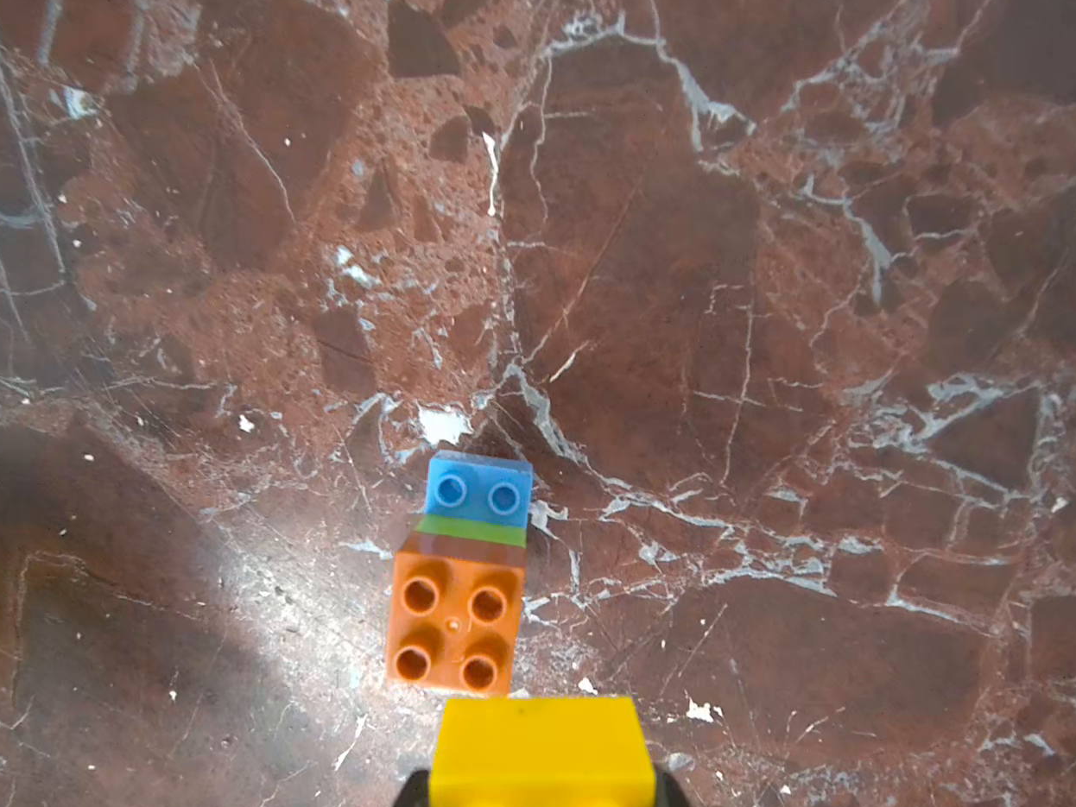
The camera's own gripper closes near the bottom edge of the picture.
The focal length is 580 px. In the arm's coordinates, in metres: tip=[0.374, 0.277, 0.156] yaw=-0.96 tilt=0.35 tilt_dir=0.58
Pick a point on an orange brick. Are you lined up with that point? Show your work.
Orange brick: pixel (454, 612)
Where the gripper would land: (541, 795)
Gap right in the image ~ -0.021 m
Gap up in the image ~ 0.011 m
Image right, in the arm's axes = (cos(yaw), sin(yaw)) = (cos(-0.96), sin(-0.96)) = (0.574, -0.819)
Image up, in the arm's axes = (-sin(yaw), cos(yaw)) = (0.819, 0.574)
Move = gap right * image right + gap up * image up = -0.021 * (0.574, -0.819) + 0.011 * (0.819, 0.574) = (-0.003, 0.024) m
Target = tip + move = (0.374, 0.277) + (-0.003, 0.024) = (0.371, 0.301) m
Length of the move = sqrt((-0.003)**2 + 0.024**2) = 0.024 m
Lined up (within 0.02 m)? 0.024 >= 0.02, so no
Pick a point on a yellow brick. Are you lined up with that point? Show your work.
Yellow brick: pixel (541, 780)
Where the gripper would land: (541, 795)
Gap right in the image ~ 0.000 m
Gap up in the image ~ 0.011 m
Image right, in the arm's axes = (cos(yaw), sin(yaw)) = (cos(-0.96), sin(-0.96)) = (0.574, -0.819)
Image up, in the arm's axes = (-sin(yaw), cos(yaw)) = (0.819, 0.574)
Move = gap right * image right + gap up * image up = 0.000 * (0.574, -0.819) + 0.011 * (0.819, 0.574) = (0.009, 0.006) m
Target = tip + move = (0.374, 0.277) + (0.009, 0.006) = (0.383, 0.283) m
Length of the move = sqrt(0.009**2 + 0.006**2) = 0.011 m
Lined up (within 0.02 m)? 0.011 < 0.02, so yes
